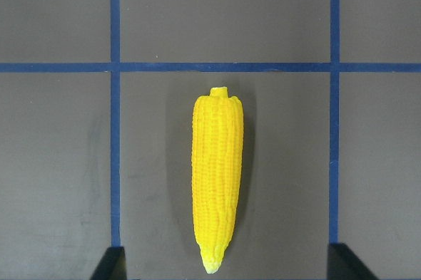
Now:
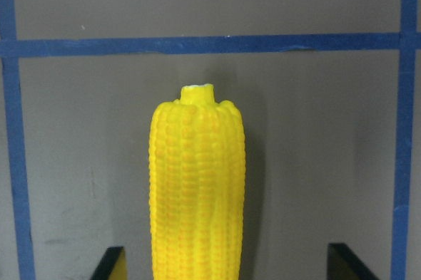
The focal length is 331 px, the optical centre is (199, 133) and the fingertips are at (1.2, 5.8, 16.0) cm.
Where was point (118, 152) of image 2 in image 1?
[172, 125]
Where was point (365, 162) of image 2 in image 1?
[312, 134]
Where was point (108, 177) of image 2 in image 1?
[165, 139]
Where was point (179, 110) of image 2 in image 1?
[210, 99]
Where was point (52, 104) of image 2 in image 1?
[136, 98]
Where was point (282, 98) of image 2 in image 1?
[264, 97]
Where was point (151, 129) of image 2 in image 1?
[195, 109]
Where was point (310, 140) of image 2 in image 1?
[280, 121]
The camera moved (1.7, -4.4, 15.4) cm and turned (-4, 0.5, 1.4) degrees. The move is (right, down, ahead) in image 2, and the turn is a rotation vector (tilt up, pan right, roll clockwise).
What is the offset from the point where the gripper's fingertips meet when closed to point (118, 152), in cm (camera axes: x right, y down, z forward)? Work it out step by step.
In image 1: (172, 125)
Lens distortion: small
Without the rotation = (172, 125) rotated by (4, -0.5, -1.4) degrees = (169, 102)
Disparity in x = 169 − 118 = 51 px
Pixels from centre = 169 − 199 = -30 px
Depth = (focal length × move right − pixels from centre × move ahead) / disparity = (331 × 1.7 − (-30) × 15.4) / 51 = (562.7 − (-462)) / 51 = 1024.7 / 51 = 20.1 cm
Right of the camera = (x − centre x) × depth / focal length = (118 − 199) × 20.1 / 331 = -4.9 cm
Down from the camera = (y − centre y) × depth / focal length = (152 − 133) × 20.1 / 331 = 1.2 cm
Offset = (right, down, depth) − fingertips = (-4.9, 1.2, 20.1) − (1.2, 5.8, 16.0) = (-6.1, -4.6, 4.1) cm
Between the fingers? no
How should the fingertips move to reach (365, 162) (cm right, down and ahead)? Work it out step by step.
In image 1: (312, 134)
Lens distortion: small
Without the rotation = (312, 134) rotated by (4, -0.5, -1.4) degrees = (309, 108)
Disparity in x = 309 − 365 = -56 px
Pixels from centre = 309 − 199 = 110 px
Depth = (focal length × move right − pixels from centre × move ahead) / disparity = (331 × 1.7 − 110 × 15.4) / (-56) = (562.7 − 1694) / (-56) = -1131.3 / (-56) = 20.2 cm
Right of the camera = (x − centre x) × depth / focal length = (365 − 199) × 20.2 / 331 = 10.1 cm
Down from the camera = (y − centre y) × depth / focal length = (162 − 133) × 20.2 / 331 = 1.8 cm
Offset = (right, down, depth) − fingertips = (10.1, 1.8, 20.2) − (1.2, 5.8, 16.0) = (8.9, -4.0, 4.2) cm
Between the fingers? no
